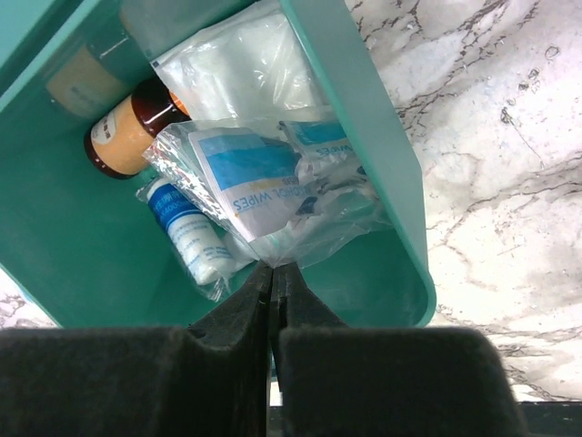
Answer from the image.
Q1. quick q: pixel (29, 155) under 10 centimeters from the cam? Answer yes or no.
A1. No.

Q2. From the camera's point of view, is pixel (238, 318) or pixel (416, 325) farther away? Reply in plain English.
A2. The more distant is pixel (416, 325).

Q3. Between pixel (456, 60) and pixel (88, 48), what's closest to the camera? Reply in plain English.
A3. Going with pixel (88, 48).

Q4. Verify: pixel (170, 96) has smaller depth from the camera than pixel (409, 305). Answer yes or no.
A4. No.

